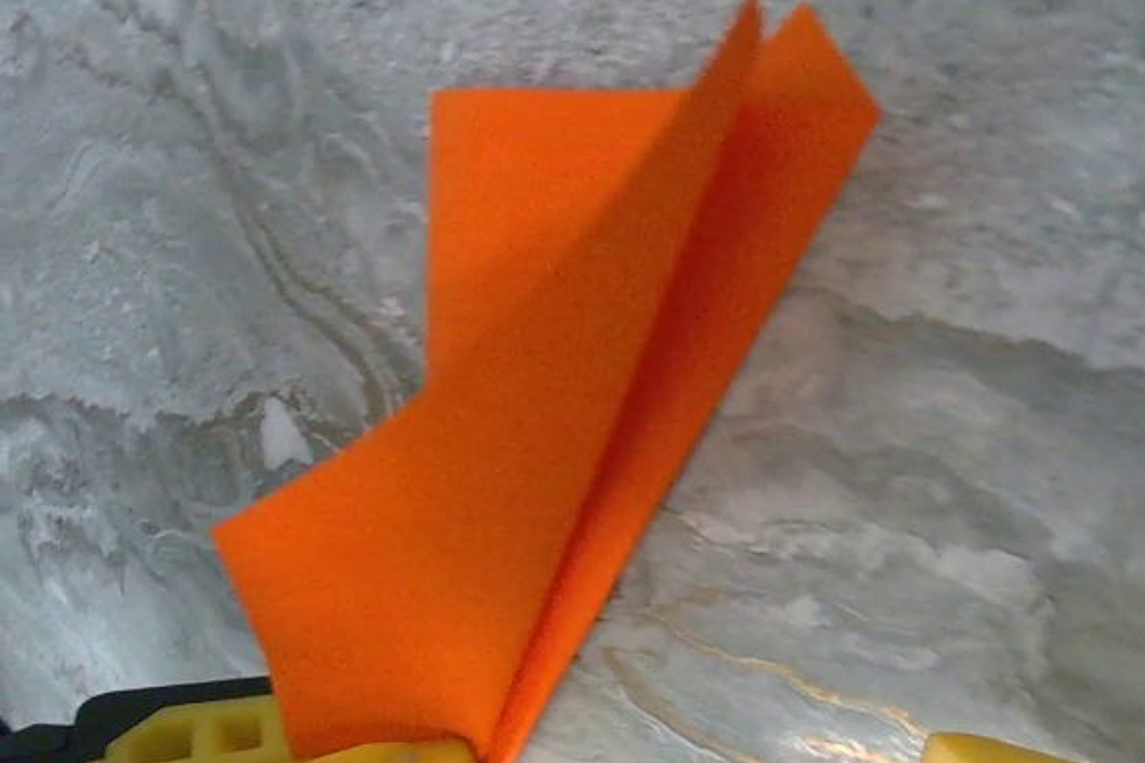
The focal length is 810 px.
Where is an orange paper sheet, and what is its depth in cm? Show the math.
Location: (558, 178)
Opposite edges: (296, 752), (666, 92)
Size in the image = sqrt((666 - 296)^2 + (752 - 92)^2) = 757 px
Real size: about 12.9 cm
Distance = focal length * real size / size in the image = 810 * 12.9 / 757 = 13.8 cm
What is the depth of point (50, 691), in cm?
35.4
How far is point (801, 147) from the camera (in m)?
0.10
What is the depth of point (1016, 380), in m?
0.10
